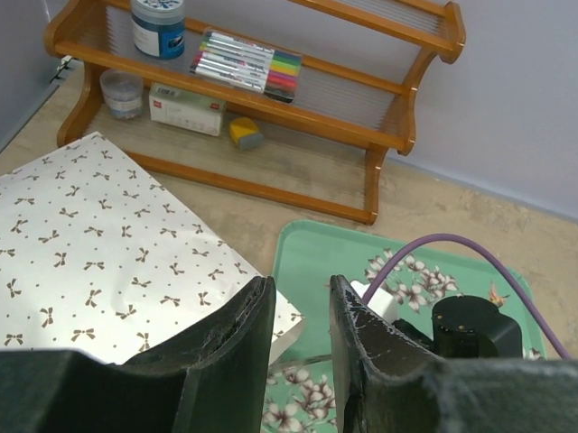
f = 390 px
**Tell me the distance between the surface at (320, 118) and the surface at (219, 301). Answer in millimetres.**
297 millimetres

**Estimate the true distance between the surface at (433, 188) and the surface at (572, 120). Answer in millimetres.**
257 millimetres

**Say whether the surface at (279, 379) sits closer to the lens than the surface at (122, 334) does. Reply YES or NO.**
NO

